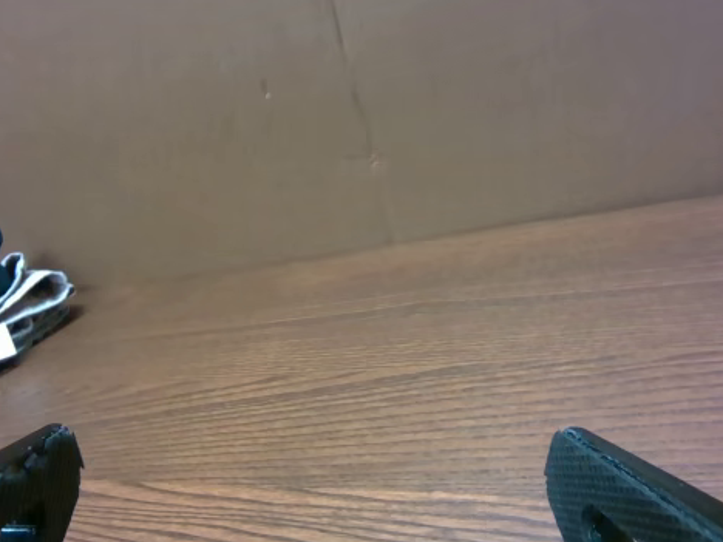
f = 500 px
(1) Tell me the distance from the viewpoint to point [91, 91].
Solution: 23.7 in.
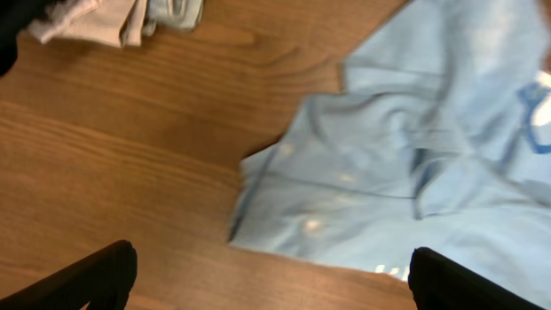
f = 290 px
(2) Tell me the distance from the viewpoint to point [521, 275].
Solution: 10.8 in.
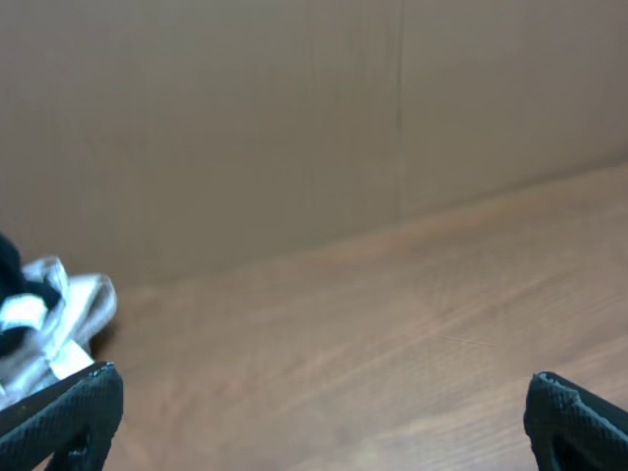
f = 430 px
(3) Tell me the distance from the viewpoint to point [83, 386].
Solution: 3.2 in.
